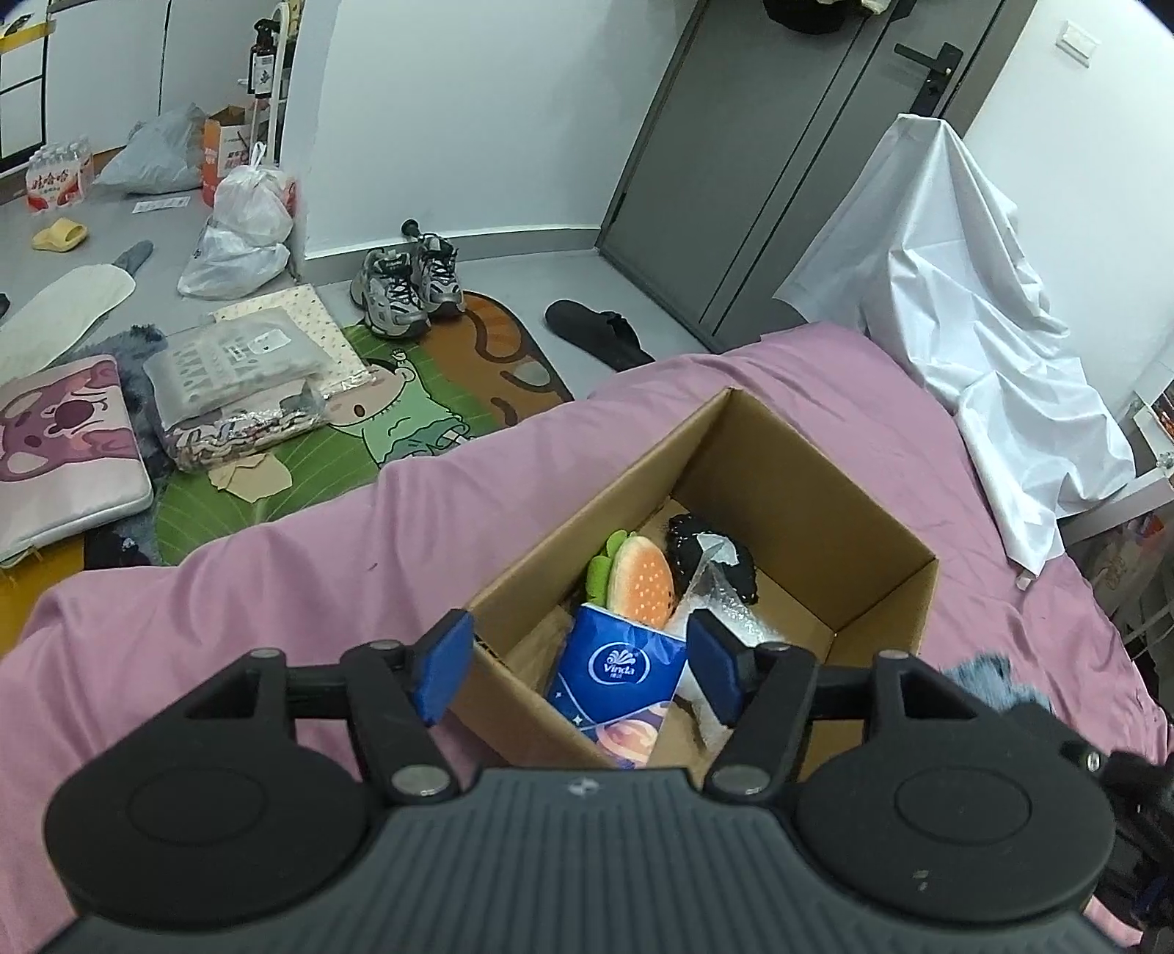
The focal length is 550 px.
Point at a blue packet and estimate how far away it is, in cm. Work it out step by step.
Position in the image: (617, 677)
Edge pixels: (557, 667), (668, 709)
Size in pixels = √((668 − 557)² + (709 − 667)²) = 119 px
Real size ≈ 4.8 cm
Depth = focal length × real size ÷ size in pixels = 550 × 4.8 ÷ 119 = 22.2 cm
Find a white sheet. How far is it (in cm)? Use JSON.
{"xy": [919, 263], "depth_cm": 56.8}
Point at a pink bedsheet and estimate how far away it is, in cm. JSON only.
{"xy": [368, 564], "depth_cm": 23.4}
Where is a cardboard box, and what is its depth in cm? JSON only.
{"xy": [845, 581], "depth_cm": 27.9}
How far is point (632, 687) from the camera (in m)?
0.208
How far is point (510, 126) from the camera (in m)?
1.043
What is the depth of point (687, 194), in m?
1.261
